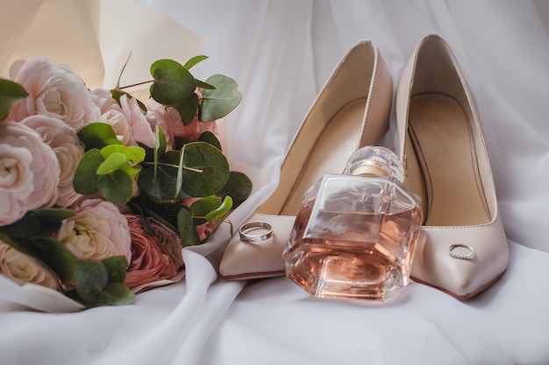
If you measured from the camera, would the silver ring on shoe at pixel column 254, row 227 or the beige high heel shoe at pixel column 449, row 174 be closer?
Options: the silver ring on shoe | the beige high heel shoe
the silver ring on shoe
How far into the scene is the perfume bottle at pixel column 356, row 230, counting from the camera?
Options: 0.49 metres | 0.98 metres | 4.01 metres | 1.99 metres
0.49 metres
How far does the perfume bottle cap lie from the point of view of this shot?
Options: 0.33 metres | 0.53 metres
0.53 metres
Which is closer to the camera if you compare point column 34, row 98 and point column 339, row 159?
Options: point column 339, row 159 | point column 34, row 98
point column 34, row 98
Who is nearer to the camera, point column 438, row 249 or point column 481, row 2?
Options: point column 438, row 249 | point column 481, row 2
point column 438, row 249
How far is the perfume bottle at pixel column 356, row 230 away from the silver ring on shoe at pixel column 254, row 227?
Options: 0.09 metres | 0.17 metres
0.09 metres
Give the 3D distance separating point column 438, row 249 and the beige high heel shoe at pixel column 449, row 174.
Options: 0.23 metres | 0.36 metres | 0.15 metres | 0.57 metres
0.15 metres
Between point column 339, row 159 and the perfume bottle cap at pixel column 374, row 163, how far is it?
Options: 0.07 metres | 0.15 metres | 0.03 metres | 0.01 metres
0.15 metres
